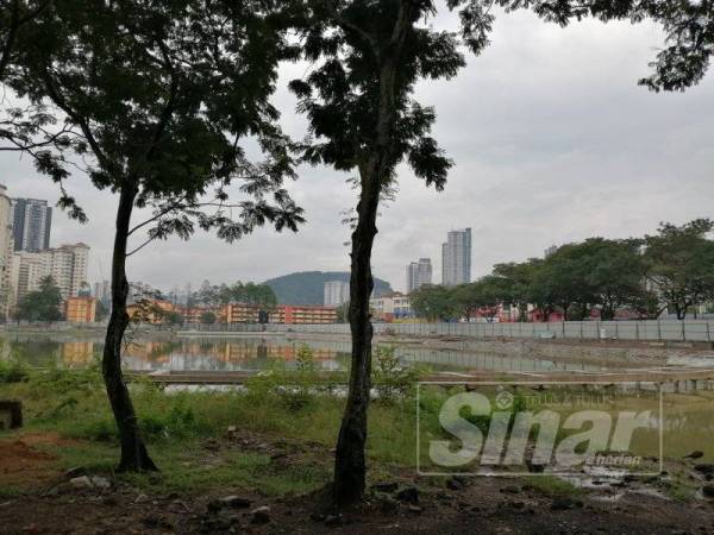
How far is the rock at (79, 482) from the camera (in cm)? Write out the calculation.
Edge pixels: (70, 484), (90, 479)
Actual size ~ 17.3 cm
Apparent size = sqrt((90 - 70)**2 + (484 - 479)**2) = 21 px
Focal length ~ 570 px
Depth = focal length * actual size / apparent size = 570 * 17.3 / 21 = 469.6 cm
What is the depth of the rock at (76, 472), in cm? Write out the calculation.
Edge pixels: (64, 475), (87, 469)
Actual size ~ 21.3 cm
Apparent size = sqrt((87 - 64)**2 + (475 - 469)**2) = 24 px
Depth = focal length * actual size / apparent size = 570 * 21.3 / 24 = 505.9 cm
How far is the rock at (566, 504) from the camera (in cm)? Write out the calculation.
Edge pixels: (550, 504), (583, 504)
Actual size ~ 26.7 cm
Apparent size = 583 - 550 = 33 px
Depth = focal length * actual size / apparent size = 570 * 26.7 / 33 = 461.2 cm
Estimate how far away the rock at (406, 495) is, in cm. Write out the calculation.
Edge pixels: (395, 494), (420, 494)
Actual size ~ 19.7 cm
Apparent size = 420 - 395 = 25 px
Depth = focal length * actual size / apparent size = 570 * 19.7 / 25 = 449.2 cm
